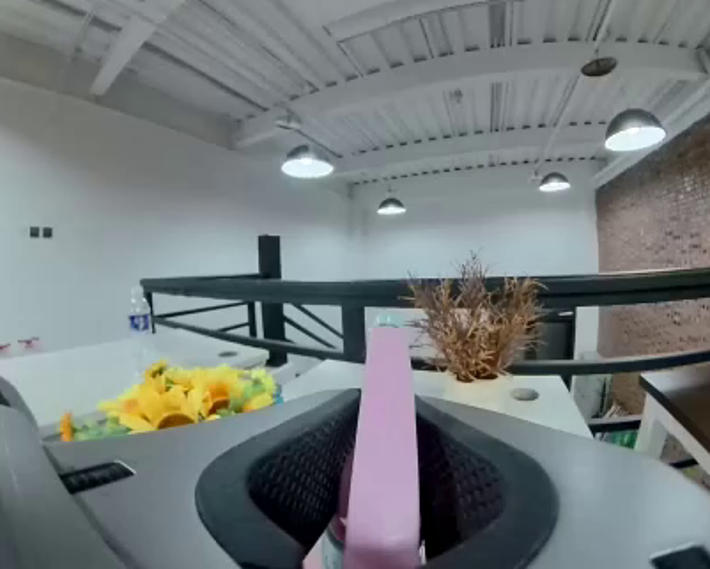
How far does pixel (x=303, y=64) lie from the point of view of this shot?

Somewhere near 192 centimeters.

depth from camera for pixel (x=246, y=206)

About 339 centimeters.

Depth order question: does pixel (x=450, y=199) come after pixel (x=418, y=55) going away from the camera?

Yes

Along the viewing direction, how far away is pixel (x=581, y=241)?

It's roughly 352 centimeters from the lens.

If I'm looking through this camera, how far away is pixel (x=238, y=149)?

Depth: 314 centimeters.

